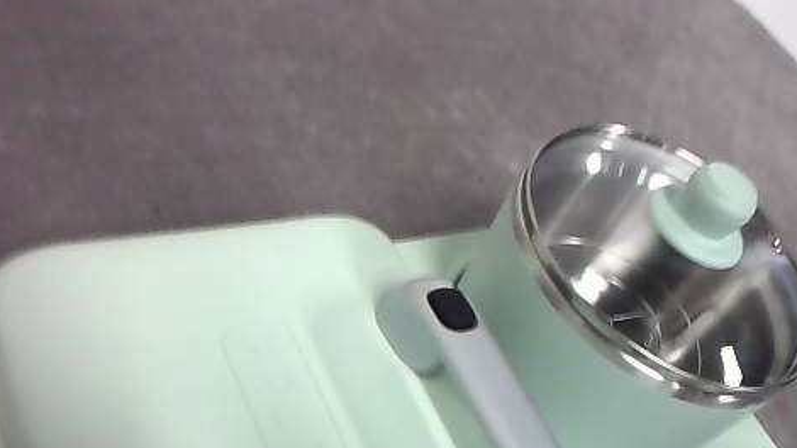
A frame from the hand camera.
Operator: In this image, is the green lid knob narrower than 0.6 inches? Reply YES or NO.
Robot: NO
